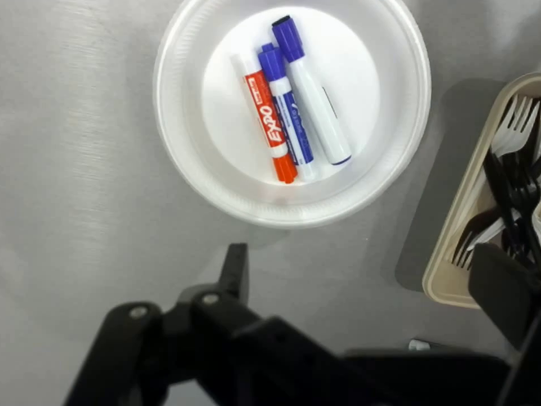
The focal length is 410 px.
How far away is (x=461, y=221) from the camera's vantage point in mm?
401

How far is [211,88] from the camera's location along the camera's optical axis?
1.160ft

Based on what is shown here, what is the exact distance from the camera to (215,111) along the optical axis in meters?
0.362

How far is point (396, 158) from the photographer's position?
1.167 feet

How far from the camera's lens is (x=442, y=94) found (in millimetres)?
357

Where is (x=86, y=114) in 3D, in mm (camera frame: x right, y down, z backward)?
(-162, -78, -369)

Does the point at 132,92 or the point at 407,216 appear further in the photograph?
the point at 407,216

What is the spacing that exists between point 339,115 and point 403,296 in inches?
8.63

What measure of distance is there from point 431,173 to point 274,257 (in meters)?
0.177

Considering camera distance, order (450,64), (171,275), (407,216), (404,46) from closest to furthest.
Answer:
(404,46) < (450,64) < (407,216) < (171,275)

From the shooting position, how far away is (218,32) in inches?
13.03

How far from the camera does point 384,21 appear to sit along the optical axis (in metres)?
0.315

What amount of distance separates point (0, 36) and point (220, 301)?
1.139 feet

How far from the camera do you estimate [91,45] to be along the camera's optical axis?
344 mm

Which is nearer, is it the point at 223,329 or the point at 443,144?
the point at 223,329

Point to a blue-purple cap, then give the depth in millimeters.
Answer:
(289,39), 323 millimeters

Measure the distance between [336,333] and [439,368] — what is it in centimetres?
40.6

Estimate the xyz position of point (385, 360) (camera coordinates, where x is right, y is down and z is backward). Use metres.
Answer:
(0.026, 0.036, -0.093)

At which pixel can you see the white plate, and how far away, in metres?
(287, 211), 0.385 metres
